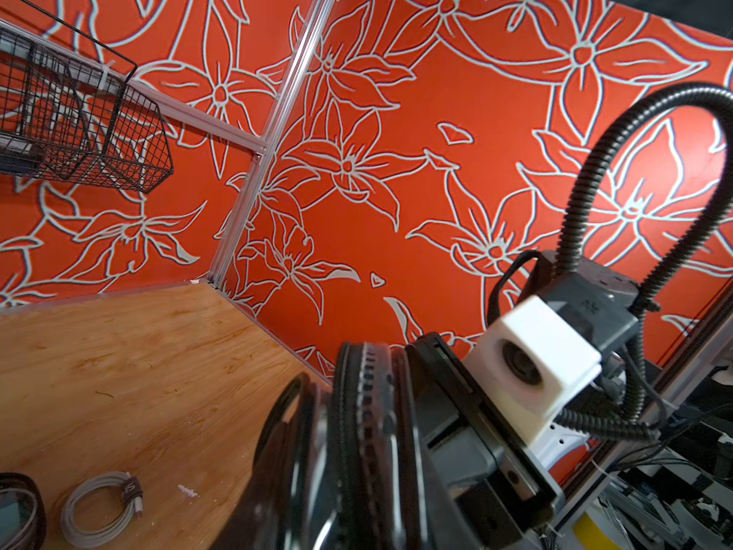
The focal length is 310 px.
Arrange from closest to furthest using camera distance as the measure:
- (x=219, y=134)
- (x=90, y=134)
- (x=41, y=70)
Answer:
(x=41, y=70), (x=90, y=134), (x=219, y=134)

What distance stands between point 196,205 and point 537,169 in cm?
79.4

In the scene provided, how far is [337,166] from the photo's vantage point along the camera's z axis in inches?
31.34

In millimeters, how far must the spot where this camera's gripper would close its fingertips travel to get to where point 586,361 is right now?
84

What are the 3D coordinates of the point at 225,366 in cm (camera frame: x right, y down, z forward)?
(-29.4, 17.7, 63.3)

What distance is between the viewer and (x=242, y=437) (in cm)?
51.9

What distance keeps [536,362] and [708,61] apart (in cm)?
80.2

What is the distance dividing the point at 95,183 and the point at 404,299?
62.2 cm

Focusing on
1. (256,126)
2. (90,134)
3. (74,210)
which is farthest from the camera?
(256,126)

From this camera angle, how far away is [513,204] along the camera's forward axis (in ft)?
2.22

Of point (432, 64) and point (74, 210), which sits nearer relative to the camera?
point (74, 210)

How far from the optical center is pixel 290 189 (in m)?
0.85

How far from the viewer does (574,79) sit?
2.043 feet

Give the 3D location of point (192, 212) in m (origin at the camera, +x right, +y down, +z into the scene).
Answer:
(-0.439, -0.148, 0.752)

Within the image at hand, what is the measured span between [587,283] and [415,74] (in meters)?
0.73

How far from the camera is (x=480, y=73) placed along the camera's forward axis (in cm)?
67.3

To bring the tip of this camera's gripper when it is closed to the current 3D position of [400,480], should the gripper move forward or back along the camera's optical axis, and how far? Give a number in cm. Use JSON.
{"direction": "back", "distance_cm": 3.2}

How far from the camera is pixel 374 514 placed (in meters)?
0.06

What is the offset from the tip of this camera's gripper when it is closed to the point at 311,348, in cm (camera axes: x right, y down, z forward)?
(-15.2, 14.6, 77.7)

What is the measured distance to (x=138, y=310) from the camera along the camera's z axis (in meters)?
0.63

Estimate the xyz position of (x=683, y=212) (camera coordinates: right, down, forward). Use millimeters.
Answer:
(585, -108, 591)

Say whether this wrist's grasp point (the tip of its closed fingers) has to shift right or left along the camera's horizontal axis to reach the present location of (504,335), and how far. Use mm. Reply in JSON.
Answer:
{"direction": "right", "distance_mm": 58}

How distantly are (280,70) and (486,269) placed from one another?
68.4cm

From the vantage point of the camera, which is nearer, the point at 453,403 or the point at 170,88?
the point at 453,403

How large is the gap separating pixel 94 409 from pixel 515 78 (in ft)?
3.06

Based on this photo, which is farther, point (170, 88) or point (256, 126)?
point (256, 126)

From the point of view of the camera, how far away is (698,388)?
1.942 feet
